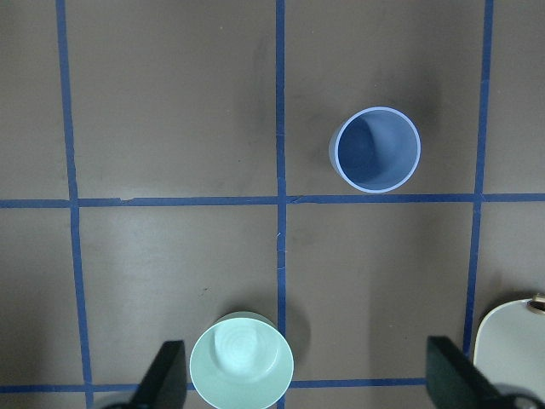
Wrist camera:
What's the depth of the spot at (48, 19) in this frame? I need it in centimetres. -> 43.3 cm
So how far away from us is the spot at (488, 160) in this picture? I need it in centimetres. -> 46.7 cm
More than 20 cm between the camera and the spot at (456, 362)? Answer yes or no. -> No
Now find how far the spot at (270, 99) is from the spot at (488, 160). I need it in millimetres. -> 267 mm
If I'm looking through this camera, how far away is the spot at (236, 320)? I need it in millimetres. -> 487 mm
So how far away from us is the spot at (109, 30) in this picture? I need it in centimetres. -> 43.6 cm
